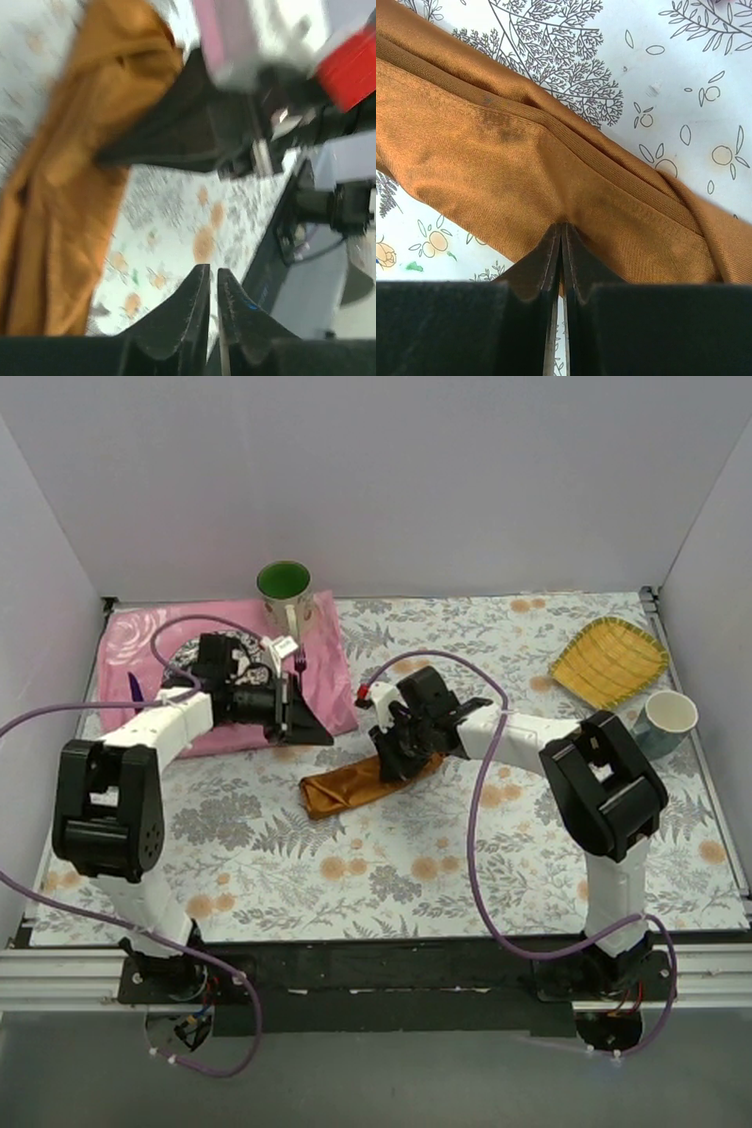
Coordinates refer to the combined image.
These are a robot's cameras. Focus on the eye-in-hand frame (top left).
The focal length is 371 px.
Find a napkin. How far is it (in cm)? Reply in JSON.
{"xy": [63, 179], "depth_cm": 23.0}
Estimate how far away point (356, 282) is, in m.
1.32
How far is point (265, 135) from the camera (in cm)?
17.7
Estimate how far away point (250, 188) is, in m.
0.49
